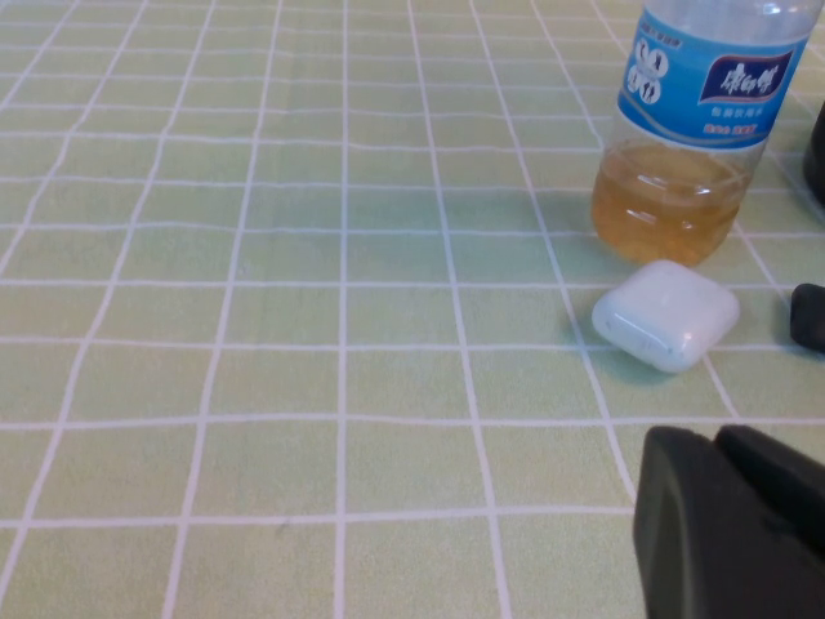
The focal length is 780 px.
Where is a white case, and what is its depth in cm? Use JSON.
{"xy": [667, 314], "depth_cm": 29.3}
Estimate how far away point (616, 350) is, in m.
0.304
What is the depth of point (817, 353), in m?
0.309
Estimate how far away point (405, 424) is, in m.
0.271
